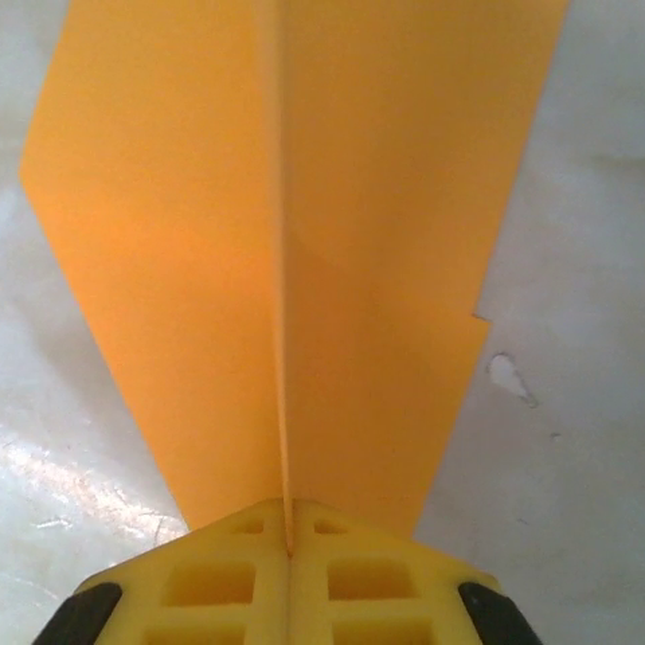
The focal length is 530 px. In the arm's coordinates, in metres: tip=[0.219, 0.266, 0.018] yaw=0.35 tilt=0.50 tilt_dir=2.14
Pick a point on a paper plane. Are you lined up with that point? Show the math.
Paper plane: pixel (284, 269)
Going straight down, the gripper lands at: (293, 510)
Offset right in the image ≈ -0.001 m
Offset up in the image ≈ 0.047 m
Image right, in the arm's axes = (cos(yaw), sin(yaw)) = (cos(0.35), sin(0.35)) = (0.939, 0.343)
Image up, in the arm's axes = (-sin(yaw), cos(yaw)) = (-0.343, 0.939)
Move = offset right * image right + offset up * image up = -0.001 * (0.939, 0.343) + 0.047 * (-0.343, 0.939) = (-0.017, 0.044) m
New position = tip + move = (0.219, 0.266) + (-0.017, 0.044) = (0.202, 0.310) m
Distance to move = sqrt((-0.017)^2 + 0.044^2) = 0.047 m
Lined up (within 0.02 m)? 0.047 >= 0.02, so no
